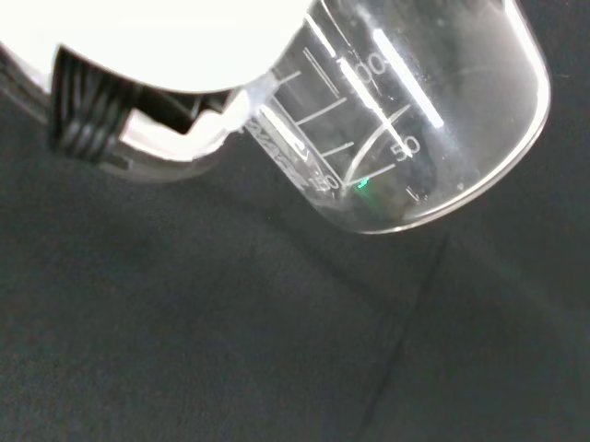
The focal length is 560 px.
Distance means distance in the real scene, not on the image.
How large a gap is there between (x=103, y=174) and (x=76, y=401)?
96 millimetres

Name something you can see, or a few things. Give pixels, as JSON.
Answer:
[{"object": "held beaker", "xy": [416, 119]}]

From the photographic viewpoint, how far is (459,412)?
36.2 centimetres

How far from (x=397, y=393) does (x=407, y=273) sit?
2.79 inches

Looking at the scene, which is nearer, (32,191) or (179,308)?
(32,191)

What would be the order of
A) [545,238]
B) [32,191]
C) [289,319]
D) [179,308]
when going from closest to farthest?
[32,191] → [179,308] → [289,319] → [545,238]

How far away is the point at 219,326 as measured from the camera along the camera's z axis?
0.888 feet

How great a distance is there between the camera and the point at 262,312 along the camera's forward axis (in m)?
0.283

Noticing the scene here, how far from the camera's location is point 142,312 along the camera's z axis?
0.250 m

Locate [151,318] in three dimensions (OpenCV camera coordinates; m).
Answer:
(-0.065, 0.043, 0.253)

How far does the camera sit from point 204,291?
0.266 meters

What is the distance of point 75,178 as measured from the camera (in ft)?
0.765

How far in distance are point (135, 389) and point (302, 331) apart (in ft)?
0.291

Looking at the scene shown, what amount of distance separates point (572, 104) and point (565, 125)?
0.056ft

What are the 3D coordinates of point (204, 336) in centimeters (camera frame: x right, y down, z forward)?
(-4.4, 5.4, 26.6)

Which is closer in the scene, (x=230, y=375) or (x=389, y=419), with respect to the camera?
(x=230, y=375)

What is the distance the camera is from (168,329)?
0.257 meters

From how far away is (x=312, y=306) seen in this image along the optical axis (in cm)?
29.9
